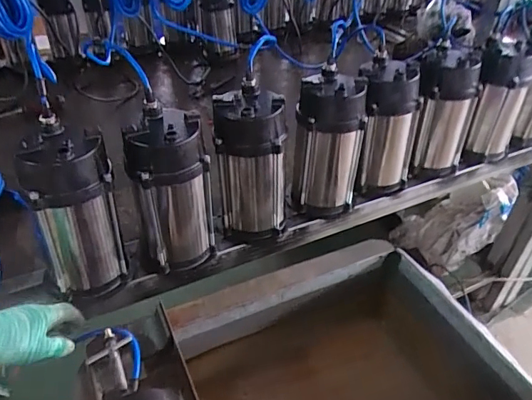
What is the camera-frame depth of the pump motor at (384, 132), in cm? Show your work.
Edges: (385, 50), (382, 195)
Real size across the line of sight ≈ 29.5 cm
Size in pixels = √((385 - 382)² + (195 - 50)²) = 145 px
Focal length ≈ 440 px
Depth = focal length × real size / size in pixels = 440 × 29.5 / 145 = 89.5 cm
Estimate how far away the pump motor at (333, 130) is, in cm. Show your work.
Edges: (334, 63), (325, 216)
Real size across the line of sight ≈ 29.1 cm
Size in pixels = √((334 - 325)² + (216 - 63)²) = 153 px
Depth = focal length × real size / size in pixels = 440 × 29.1 / 153 = 83.7 cm
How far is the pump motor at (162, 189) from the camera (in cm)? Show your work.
Edges: (160, 105), (172, 270)
Real size across the line of sight ≈ 26.8 cm
Size in pixels = √((172 - 160)² + (270 - 105)²) = 165 px
Depth = focal length × real size / size in pixels = 440 × 26.8 / 165 = 71.5 cm
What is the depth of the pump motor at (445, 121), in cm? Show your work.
Edges: (453, 48), (440, 175)
Real size across the line of sight ≈ 27.1 cm
Size in pixels = √((453 - 440)² + (175 - 48)²) = 128 px
Depth = focal length × real size / size in pixels = 440 × 27.1 / 128 = 93.2 cm
